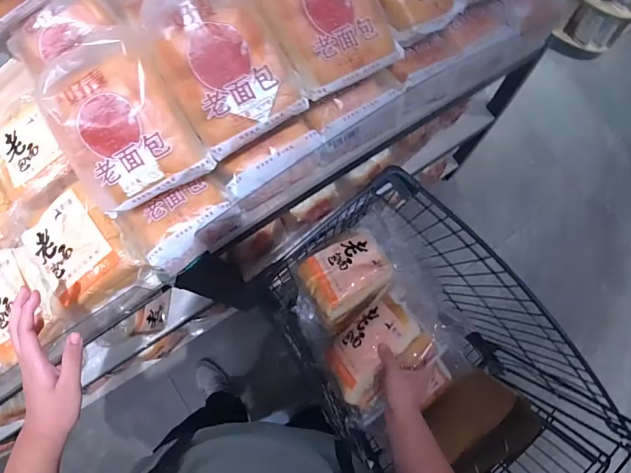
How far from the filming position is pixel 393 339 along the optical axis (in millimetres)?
679

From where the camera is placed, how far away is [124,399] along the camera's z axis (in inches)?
54.92

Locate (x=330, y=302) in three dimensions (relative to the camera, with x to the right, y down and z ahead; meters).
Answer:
(0.031, 0.128, 0.820)

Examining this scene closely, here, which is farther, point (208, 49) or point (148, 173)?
point (148, 173)

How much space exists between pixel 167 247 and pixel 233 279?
413mm

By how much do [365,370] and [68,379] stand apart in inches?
19.20

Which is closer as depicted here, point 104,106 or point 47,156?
point 104,106

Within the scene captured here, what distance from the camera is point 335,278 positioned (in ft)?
2.734

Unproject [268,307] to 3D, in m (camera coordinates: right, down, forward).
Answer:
(-0.080, 0.122, 0.716)

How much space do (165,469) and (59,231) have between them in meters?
0.373

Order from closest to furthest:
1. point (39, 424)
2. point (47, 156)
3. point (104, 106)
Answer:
1. point (39, 424)
2. point (104, 106)
3. point (47, 156)

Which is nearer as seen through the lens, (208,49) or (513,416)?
(208,49)

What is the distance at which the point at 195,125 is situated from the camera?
44.7 centimetres

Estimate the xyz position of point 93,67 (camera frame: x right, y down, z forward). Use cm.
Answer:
(-23.2, -20.0, 39.7)

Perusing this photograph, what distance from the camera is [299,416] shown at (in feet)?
4.444

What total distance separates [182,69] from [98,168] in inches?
5.76

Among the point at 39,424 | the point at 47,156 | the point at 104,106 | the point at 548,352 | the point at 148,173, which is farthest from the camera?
the point at 548,352

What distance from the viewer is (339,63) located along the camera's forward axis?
477mm

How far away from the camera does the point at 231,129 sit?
45.5 cm

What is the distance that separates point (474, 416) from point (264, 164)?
0.629m

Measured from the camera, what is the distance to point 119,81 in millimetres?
405

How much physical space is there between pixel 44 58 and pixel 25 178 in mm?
233

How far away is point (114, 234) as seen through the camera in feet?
1.787
